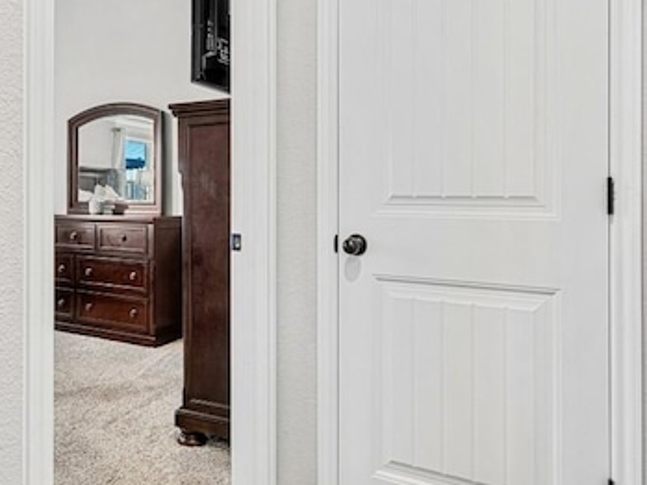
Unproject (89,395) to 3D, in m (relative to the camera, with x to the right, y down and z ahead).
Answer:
(-1.20, 0.78, 2.91)

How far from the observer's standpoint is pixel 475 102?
161 centimetres

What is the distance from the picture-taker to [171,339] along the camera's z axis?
3.99 m

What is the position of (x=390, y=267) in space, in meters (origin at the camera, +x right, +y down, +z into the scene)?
(0.18, 0.07, 1.73)

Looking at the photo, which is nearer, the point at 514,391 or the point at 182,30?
the point at 514,391

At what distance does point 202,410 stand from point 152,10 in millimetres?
2947

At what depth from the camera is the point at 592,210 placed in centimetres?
152

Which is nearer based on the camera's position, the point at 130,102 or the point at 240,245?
the point at 240,245

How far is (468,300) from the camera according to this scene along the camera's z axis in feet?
5.46

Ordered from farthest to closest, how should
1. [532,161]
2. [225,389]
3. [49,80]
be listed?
1. [225,389]
2. [532,161]
3. [49,80]

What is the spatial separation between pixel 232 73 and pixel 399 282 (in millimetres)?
836

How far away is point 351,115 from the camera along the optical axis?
68.8 inches

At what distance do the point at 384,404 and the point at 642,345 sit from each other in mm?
670

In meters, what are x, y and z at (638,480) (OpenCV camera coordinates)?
(0.72, 0.55, 1.52)

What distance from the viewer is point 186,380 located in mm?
2374

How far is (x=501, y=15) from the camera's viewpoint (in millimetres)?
1573

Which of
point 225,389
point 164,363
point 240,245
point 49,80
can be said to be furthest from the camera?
point 164,363

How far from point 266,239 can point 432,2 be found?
0.84 m

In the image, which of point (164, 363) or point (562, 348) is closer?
point (562, 348)

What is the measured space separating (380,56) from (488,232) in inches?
22.9

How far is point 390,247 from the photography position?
5.67ft

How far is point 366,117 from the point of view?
1.73m

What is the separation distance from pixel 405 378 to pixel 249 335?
49 centimetres
